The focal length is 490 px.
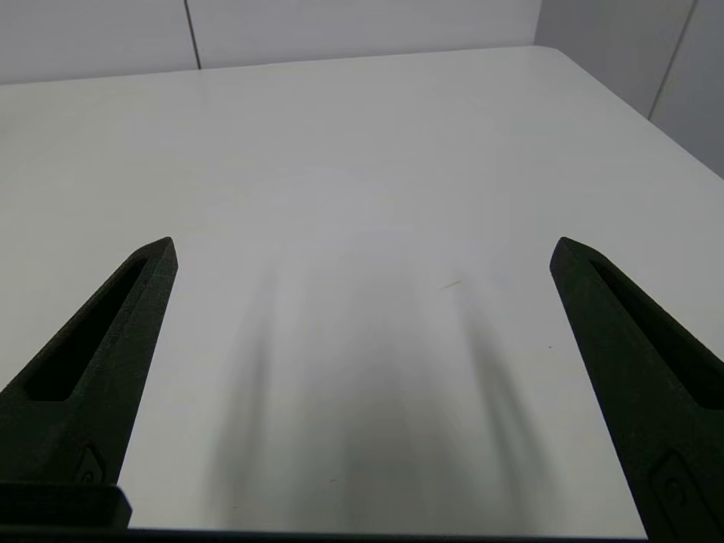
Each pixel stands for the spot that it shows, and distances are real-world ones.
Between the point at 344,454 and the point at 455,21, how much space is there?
20.14 inches

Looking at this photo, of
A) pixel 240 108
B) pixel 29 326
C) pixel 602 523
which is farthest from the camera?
pixel 240 108

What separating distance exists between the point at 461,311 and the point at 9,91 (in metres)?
0.56

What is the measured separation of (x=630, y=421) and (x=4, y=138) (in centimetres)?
53.1

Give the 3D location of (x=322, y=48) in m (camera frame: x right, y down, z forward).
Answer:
(-0.047, -0.258, 0.561)

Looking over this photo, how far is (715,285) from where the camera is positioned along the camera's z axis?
11.19 inches

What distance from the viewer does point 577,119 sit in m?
0.44

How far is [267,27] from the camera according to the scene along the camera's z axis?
21.10 inches

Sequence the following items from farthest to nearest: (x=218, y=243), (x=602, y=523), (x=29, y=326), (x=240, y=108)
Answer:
(x=240, y=108) → (x=218, y=243) → (x=29, y=326) → (x=602, y=523)

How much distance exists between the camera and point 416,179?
37.0cm

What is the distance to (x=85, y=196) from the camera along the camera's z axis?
353 mm

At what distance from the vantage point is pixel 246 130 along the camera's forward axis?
432 mm

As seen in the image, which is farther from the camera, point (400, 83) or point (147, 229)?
point (400, 83)

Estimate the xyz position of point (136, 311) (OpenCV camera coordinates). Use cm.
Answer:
(-5.0, 0.9, 10.2)

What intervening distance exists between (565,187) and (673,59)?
0.824ft

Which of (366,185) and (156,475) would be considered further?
(366,185)

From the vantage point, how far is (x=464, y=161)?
38.7cm

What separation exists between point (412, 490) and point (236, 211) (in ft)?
0.72

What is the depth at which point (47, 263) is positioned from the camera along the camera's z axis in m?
0.29

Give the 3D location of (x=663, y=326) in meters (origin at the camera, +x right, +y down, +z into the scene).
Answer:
(0.061, 0.011, 0.106)

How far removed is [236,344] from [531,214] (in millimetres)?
210

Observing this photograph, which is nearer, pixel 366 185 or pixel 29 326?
pixel 29 326

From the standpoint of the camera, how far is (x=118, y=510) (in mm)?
65
